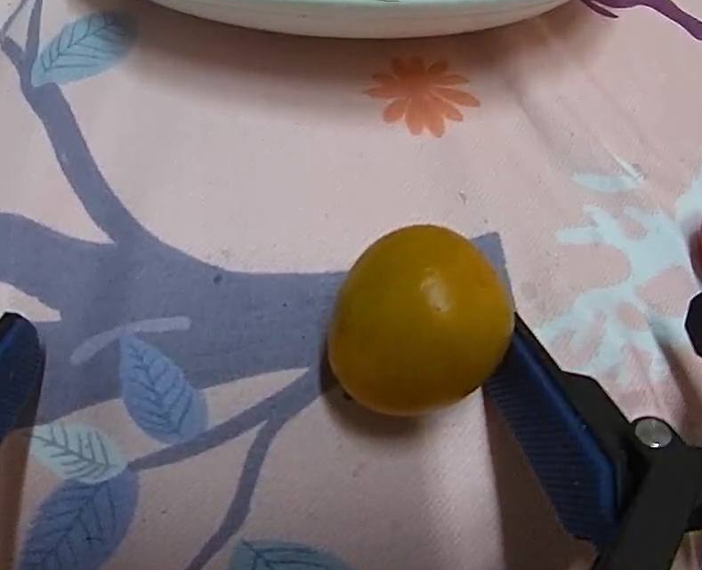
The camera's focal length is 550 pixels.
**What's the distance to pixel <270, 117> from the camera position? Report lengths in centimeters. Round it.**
About 15 cm.

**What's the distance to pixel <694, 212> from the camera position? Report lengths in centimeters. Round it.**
About 14 cm.

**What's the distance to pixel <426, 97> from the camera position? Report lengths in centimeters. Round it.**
About 16 cm.

